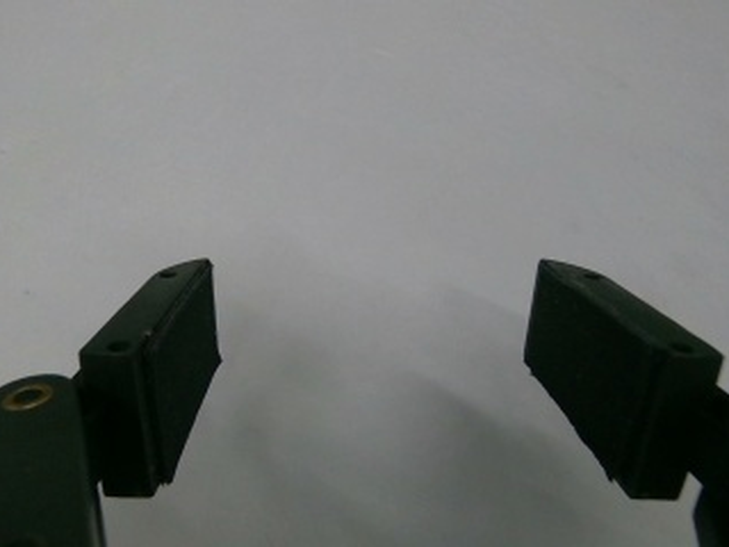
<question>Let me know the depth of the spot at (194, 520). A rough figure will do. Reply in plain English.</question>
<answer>The distance between the camera and the spot at (194, 520) comes out to 4 inches.</answer>
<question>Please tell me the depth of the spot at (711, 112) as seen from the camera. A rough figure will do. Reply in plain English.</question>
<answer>The estimated depth of the spot at (711, 112) from the camera is 8 inches.</answer>
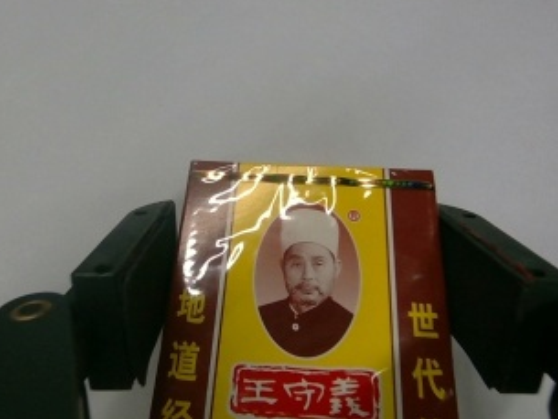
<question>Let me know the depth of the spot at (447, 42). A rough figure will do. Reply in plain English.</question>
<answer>The distance between the camera and the spot at (447, 42) comes out to 6 inches.</answer>
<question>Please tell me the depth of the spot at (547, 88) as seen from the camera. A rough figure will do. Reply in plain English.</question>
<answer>The estimated depth of the spot at (547, 88) from the camera is 5 inches.</answer>
